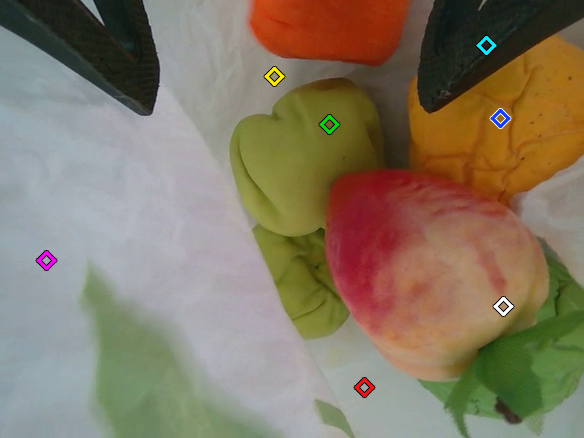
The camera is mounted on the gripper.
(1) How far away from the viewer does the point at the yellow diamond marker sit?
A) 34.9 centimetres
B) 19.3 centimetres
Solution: B)
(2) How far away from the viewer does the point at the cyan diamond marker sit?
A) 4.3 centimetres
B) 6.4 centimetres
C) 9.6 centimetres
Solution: B)
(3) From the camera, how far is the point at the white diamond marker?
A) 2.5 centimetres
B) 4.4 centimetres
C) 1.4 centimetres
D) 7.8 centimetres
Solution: D)
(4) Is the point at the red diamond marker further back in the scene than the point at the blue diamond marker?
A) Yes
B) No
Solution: A)
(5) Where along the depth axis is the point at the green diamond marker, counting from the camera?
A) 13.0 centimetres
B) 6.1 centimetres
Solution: A)
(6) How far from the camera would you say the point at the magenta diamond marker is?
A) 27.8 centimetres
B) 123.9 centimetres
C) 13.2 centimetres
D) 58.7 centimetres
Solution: A)
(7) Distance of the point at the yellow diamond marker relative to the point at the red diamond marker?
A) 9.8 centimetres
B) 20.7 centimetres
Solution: B)
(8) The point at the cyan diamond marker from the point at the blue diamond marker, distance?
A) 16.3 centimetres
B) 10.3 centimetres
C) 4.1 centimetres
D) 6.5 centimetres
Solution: C)
